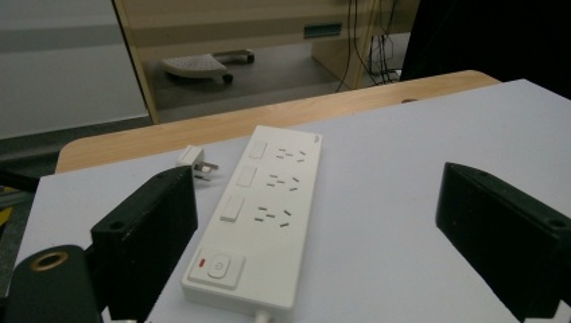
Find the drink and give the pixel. This photo doesn't show any drink.
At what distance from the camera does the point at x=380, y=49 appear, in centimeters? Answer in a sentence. In camera coordinates, the point at x=380, y=49 has a depth of 172.7 centimetres.
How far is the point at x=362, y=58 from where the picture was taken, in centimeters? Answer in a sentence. The z-distance from the camera to the point at x=362, y=58 is 168.8 centimetres.
